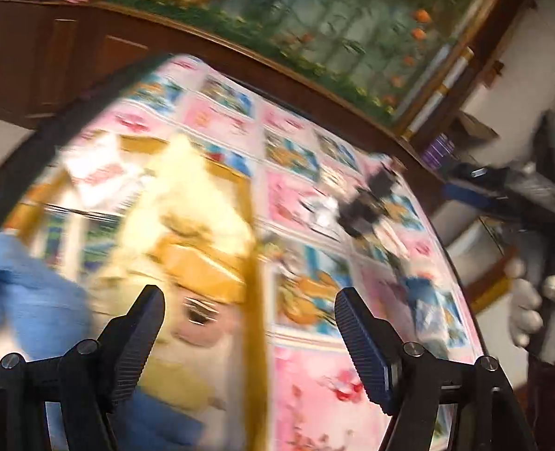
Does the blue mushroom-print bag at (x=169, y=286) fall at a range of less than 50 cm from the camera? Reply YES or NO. There isn't a blue mushroom-print bag in this view.
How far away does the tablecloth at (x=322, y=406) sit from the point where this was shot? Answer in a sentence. The distance between the lens and the tablecloth at (x=322, y=406) is 22.7 cm.
